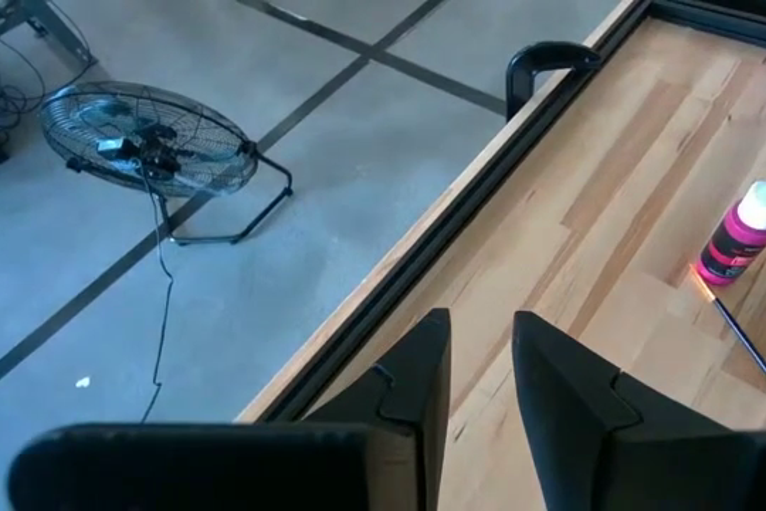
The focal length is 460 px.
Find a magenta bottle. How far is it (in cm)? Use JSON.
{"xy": [749, 226], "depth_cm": 30.9}
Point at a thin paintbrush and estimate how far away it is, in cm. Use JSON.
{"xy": [702, 286], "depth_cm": 37.3}
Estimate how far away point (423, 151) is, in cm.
168.4
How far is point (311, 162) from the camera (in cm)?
173.2
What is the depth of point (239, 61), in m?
2.151
